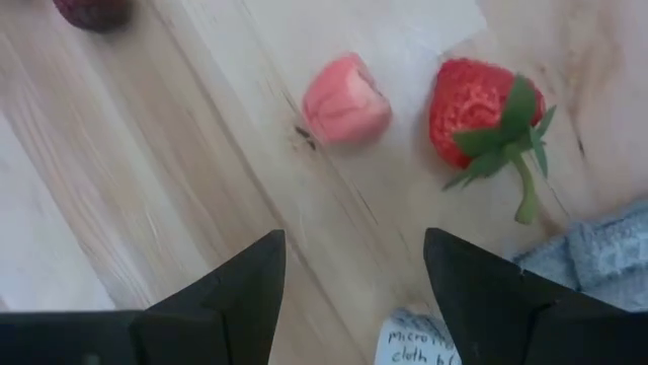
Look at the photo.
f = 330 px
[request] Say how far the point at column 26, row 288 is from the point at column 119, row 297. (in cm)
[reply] Just about 4.2 centimeters.
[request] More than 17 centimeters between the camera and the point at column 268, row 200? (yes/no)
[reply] No
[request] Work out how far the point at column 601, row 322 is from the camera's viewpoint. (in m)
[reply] I'd estimate 0.045 meters.
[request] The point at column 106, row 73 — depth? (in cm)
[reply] Approximately 12.9 centimeters.
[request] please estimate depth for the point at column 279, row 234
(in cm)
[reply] The point at column 279, row 234 sits about 9.8 centimeters away.
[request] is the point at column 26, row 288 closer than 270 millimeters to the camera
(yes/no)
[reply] Yes
